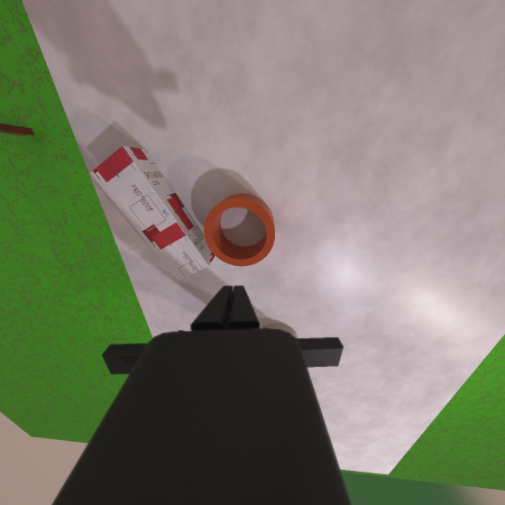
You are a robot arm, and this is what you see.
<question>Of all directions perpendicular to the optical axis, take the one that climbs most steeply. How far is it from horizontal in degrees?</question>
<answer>26</answer>
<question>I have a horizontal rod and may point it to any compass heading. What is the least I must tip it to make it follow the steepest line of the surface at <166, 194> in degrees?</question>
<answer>90</answer>
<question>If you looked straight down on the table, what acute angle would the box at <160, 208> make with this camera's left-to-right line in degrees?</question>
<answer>61</answer>
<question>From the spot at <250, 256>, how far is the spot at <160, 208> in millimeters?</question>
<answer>139</answer>
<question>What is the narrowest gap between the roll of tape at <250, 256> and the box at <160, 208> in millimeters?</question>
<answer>18</answer>
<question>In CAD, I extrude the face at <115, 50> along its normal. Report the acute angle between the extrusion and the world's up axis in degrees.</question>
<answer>0</answer>
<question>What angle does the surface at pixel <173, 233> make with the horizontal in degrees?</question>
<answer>0</answer>
